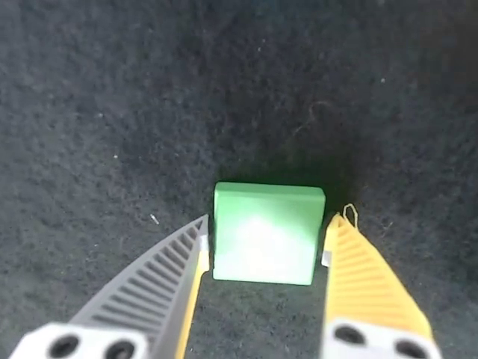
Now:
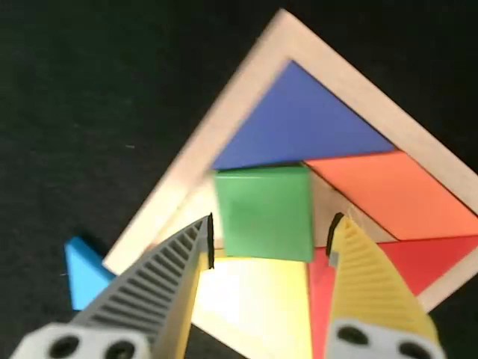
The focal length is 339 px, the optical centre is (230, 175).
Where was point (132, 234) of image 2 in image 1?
out of view
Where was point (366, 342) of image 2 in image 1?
on the gripper
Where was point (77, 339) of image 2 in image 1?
on the gripper
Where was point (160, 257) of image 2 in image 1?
on the gripper
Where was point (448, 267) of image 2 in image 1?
out of view
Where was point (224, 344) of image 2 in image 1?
out of view
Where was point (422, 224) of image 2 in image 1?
out of view
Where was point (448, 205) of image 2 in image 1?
out of view
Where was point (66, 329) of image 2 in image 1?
on the gripper
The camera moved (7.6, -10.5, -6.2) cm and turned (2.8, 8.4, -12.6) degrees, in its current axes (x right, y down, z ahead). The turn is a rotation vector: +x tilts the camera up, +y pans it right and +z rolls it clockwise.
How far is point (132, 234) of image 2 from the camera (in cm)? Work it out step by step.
Same point in image 1: out of view, so can't triangulate
Estimated depth ≈ 13.9 cm
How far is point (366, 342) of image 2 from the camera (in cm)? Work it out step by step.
Same point in image 1: it moves with the camera, so can't triangulate
Estimated depth ≈ 7.0 cm
